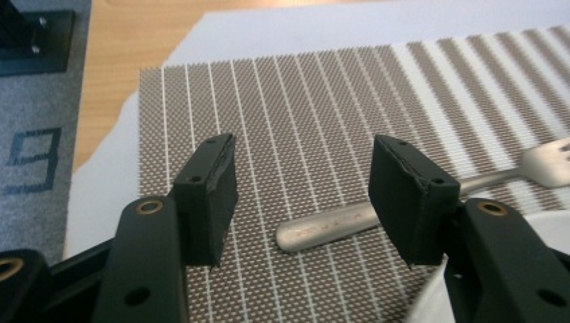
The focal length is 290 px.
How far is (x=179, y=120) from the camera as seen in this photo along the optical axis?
5.82 inches

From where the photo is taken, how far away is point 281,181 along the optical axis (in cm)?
13.7

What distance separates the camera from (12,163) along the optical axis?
0.813 metres

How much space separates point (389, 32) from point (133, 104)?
162 mm

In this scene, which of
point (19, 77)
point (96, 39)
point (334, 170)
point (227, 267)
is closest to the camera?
point (227, 267)

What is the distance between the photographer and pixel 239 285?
4.55 inches

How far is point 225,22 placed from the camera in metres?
0.184

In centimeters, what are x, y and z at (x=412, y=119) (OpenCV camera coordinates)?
(7.0, -2.3, 16.0)

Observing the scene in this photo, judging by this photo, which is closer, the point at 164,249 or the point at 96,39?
the point at 164,249

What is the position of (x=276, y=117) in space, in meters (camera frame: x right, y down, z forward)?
(-0.004, -0.023, 0.153)

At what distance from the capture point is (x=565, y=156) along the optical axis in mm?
153

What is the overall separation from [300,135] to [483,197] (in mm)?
95

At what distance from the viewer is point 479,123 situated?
0.533ft

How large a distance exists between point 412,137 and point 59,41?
1.273 metres

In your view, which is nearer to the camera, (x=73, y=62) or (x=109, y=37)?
(x=109, y=37)

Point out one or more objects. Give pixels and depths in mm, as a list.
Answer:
- striped mat [323, 115]: 156 mm

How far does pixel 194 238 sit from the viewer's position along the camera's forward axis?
75 millimetres

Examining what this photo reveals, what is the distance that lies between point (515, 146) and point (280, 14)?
16.0 centimetres
